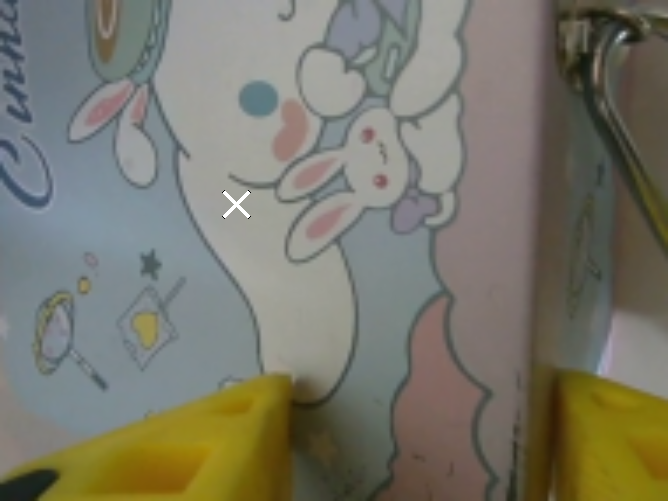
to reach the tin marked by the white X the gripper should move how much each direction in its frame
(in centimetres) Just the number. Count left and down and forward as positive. (+3.1, -2.7, +1.6)
